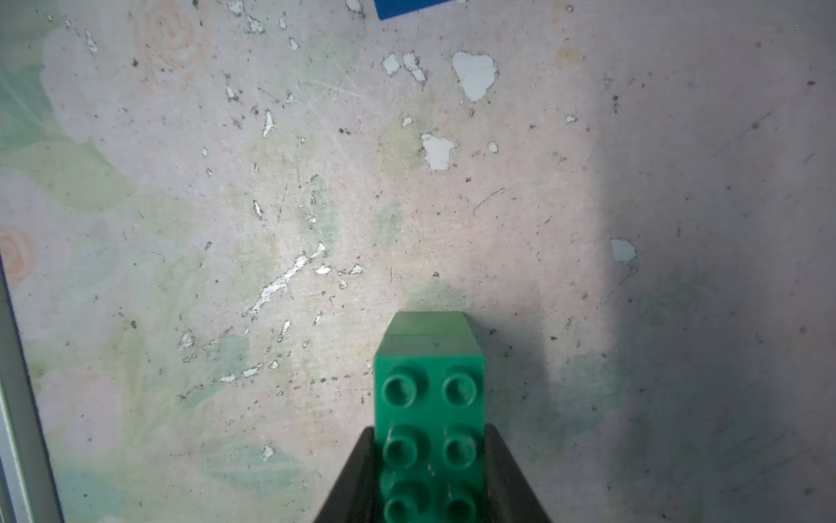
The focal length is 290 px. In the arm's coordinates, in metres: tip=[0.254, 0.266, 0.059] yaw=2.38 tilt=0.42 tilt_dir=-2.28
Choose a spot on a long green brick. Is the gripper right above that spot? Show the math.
Long green brick: at (430, 389)
Spot straight below the gripper: (423, 437)
Gap right in the image ≈ 0.002 m
Gap up in the image ≈ 0.021 m
Image right, in the arm's axes = (cos(yaw), sin(yaw)) = (cos(2.38), sin(2.38)) = (-0.724, 0.690)
Image up, in the arm's axes = (-sin(yaw), cos(yaw)) = (-0.690, -0.724)
Move = gap right × image right + gap up × image up = 0.002 × (-0.724, 0.690) + 0.021 × (-0.690, -0.724) = (-0.016, -0.014) m
Goal = tip + move = (0.254, 0.266) + (-0.016, -0.014) = (0.238, 0.252) m
Distance to move = √((-0.016)² + (-0.014)²) = 0.021 m
Lined up (within 0.02 m)? 0.021 ≥ 0.02, so no
